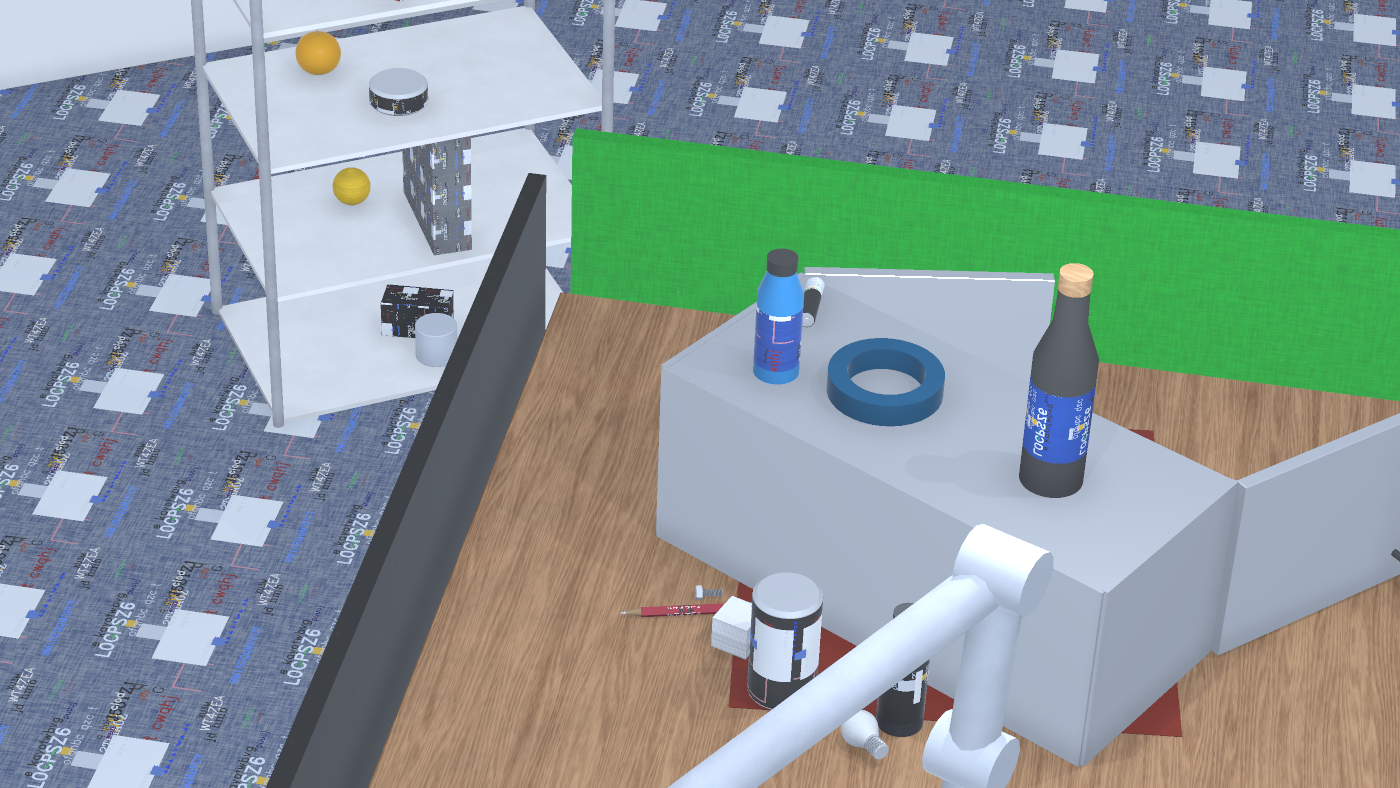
(1) The surface at (1146, 631) is how far from the camera in feet?
Solution: approximately 9.7ft
(2) In this picture, how far from the camera is the battery located at (812, 300) in feet?
Solution: approximately 10.4ft
(3) How far away does the bottle located at (1061, 393) sit from the point where this was shot in feet?
Solution: approximately 9.4ft
(4) Tell me if the cube located at (732, 627) is beyond 20ft from the camera. True or false?
Solution: false
(5) Nearer to camera: the surface at (689, 340), or the surface at (852, 558)?
Solution: the surface at (852, 558)
(6) How far are the cube located at (732, 627) and the battery located at (812, 300) from each other in feet?
Solution: approximately 1.1ft
(7) How far back from the lens is the surface at (1148, 673) in feet?
Solution: approximately 9.8ft
